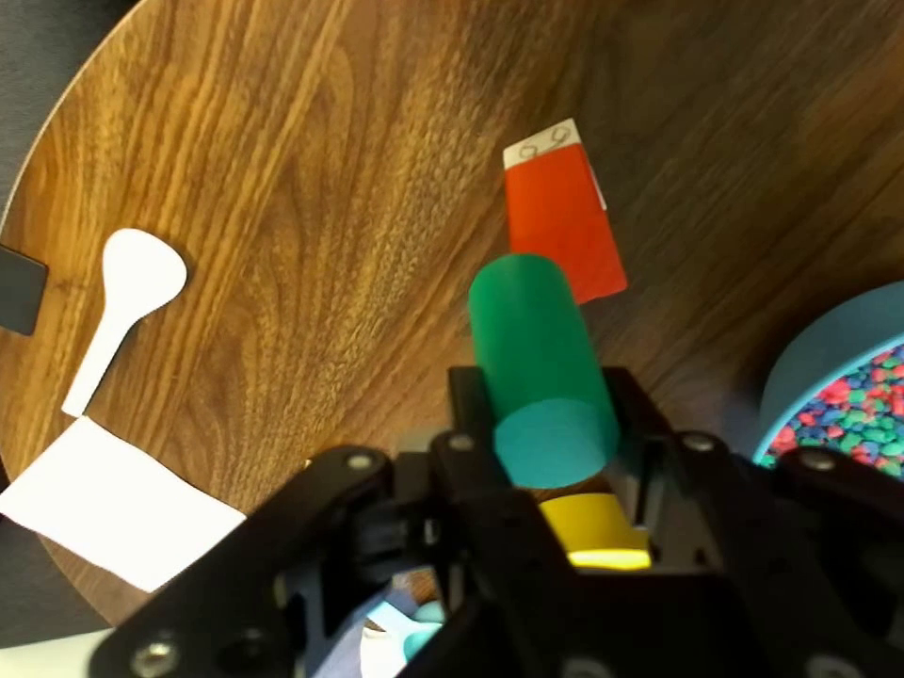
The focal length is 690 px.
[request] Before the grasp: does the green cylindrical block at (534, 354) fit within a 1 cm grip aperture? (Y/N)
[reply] N.
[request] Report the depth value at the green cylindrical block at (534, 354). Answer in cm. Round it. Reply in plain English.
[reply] From where the picture was taken, the green cylindrical block at (534, 354) is about 15 cm away.
